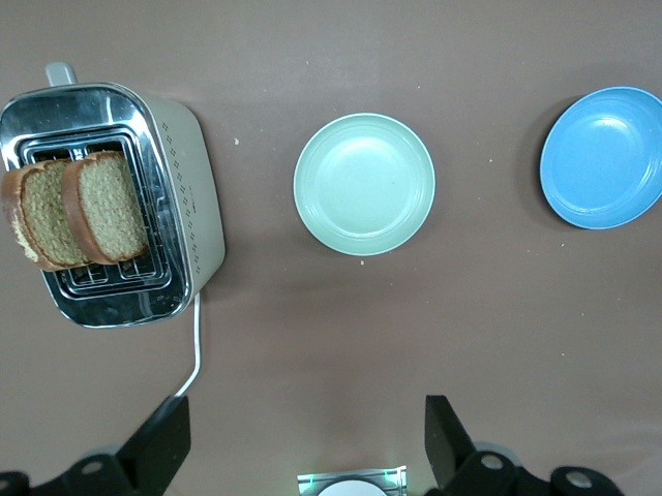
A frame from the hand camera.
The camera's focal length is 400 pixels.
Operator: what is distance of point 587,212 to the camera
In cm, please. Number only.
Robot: 58.9
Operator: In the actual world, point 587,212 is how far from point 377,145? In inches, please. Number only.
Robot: 12.9
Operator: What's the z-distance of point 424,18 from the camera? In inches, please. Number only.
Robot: 20.9
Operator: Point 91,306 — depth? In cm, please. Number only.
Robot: 42.9
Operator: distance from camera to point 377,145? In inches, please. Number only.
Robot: 22.1
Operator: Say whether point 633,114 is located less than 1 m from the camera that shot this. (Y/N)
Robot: Y
